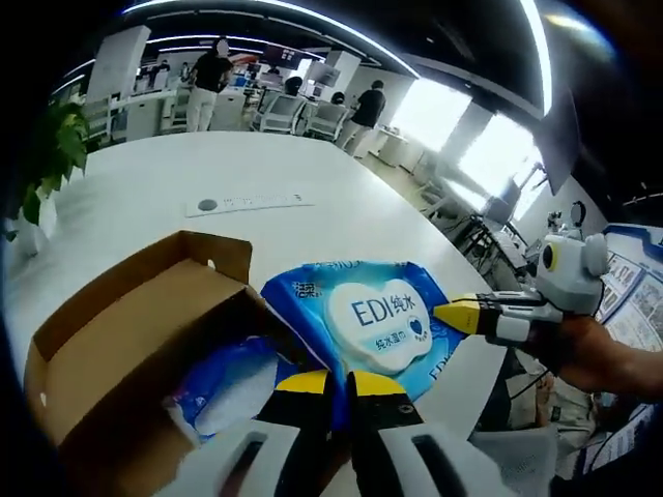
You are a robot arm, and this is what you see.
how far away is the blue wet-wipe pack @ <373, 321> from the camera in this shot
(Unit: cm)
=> 13.4 centimetres
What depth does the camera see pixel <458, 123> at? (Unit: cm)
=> 309.6 centimetres
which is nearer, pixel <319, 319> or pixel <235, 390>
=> pixel <319, 319>
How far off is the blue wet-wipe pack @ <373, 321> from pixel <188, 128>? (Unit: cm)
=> 274.6 centimetres
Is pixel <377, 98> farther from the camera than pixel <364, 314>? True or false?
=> true
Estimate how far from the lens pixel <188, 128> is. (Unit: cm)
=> 157.8 centimetres
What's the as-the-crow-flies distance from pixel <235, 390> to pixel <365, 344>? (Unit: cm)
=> 12.2 centimetres
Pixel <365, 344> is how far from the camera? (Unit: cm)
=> 12.0 centimetres
